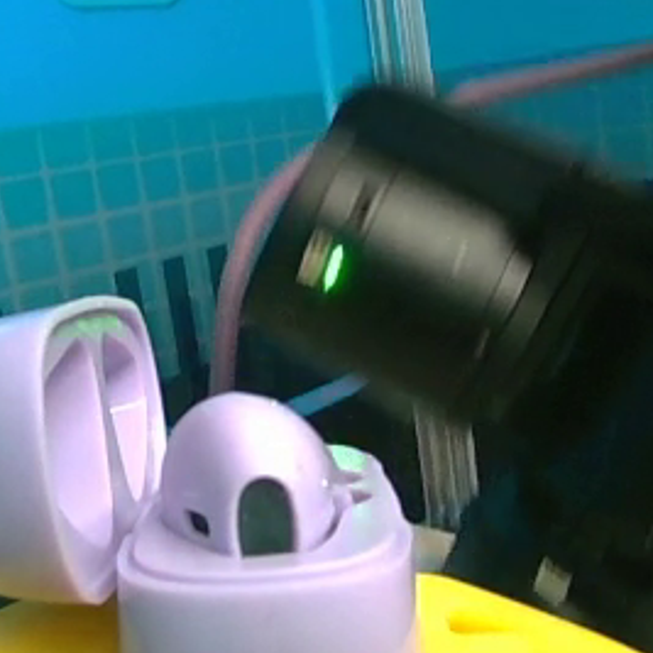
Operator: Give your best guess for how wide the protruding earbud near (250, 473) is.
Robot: 11 millimeters
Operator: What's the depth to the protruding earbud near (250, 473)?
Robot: 59 millimeters
